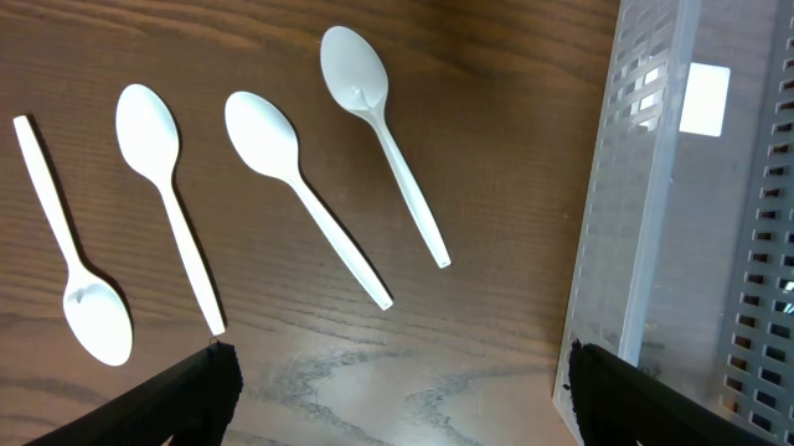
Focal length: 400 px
[request] If the white plastic utensil located at 147,134 were pushed directly toward the centre of the photo, which way would it move in the image, right or left?
A) left
B) right
[reply] B)
[request] Measuring how far the white plastic utensil located at 147,134 is from the white spoon located at 354,72, with the tape's end hooked on the white spoon located at 354,72, which way does the tape run across the photo: left or right?
A) left
B) right
[reply] A)
